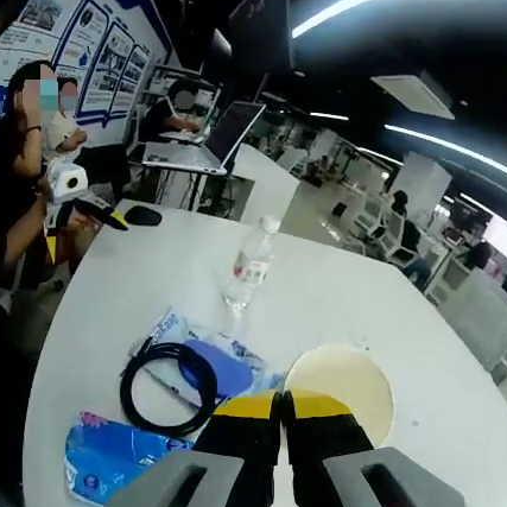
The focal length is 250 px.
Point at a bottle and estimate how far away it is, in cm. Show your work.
Position in the image: (253, 259)
Edge pixels: (238, 256), (268, 268)
Size in the image = sqrt((268 - 238)^2 + (268 - 256)^2) = 32 px
Physical size: about 5.3 cm
Depth = focal length * physical size / size in the image = 250 * 5.3 / 32 = 41.4 cm
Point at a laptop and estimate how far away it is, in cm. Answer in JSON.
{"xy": [227, 131], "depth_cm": 75.6}
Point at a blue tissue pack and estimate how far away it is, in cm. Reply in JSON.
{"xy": [108, 452], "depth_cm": 14.3}
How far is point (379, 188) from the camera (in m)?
4.788
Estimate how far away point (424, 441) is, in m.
0.345
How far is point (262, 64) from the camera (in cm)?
61.3
